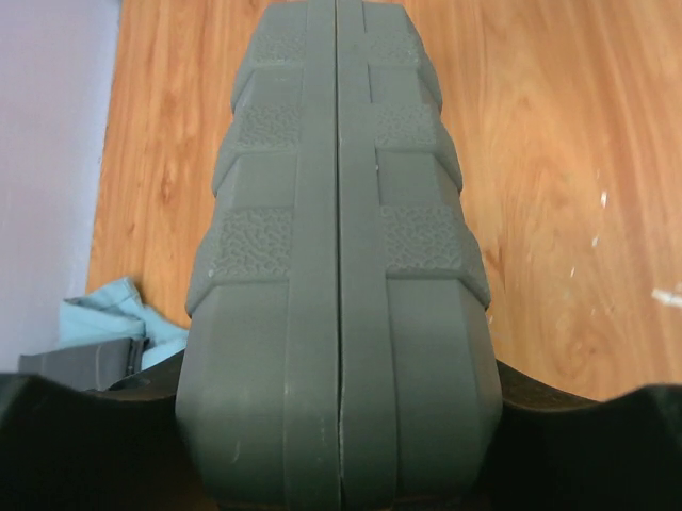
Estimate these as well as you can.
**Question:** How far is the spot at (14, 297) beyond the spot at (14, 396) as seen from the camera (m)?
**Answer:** 0.442 m.

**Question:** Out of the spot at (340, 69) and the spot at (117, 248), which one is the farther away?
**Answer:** The spot at (117, 248).

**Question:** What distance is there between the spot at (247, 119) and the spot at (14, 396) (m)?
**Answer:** 0.068 m.

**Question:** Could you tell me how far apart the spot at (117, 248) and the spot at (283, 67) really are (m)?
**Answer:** 0.487 m.

